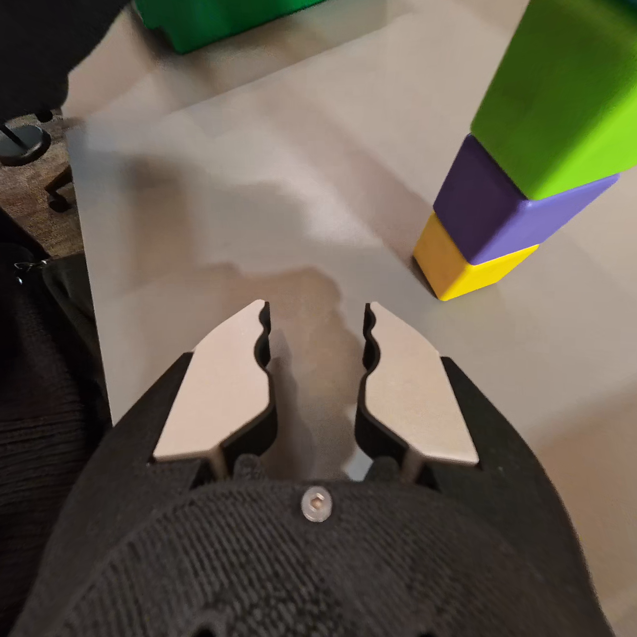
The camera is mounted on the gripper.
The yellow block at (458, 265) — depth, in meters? 0.141
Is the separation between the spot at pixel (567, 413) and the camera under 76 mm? No.
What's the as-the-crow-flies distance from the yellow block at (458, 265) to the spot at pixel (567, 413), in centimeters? 10.1
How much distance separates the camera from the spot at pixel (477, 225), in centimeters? 11.8
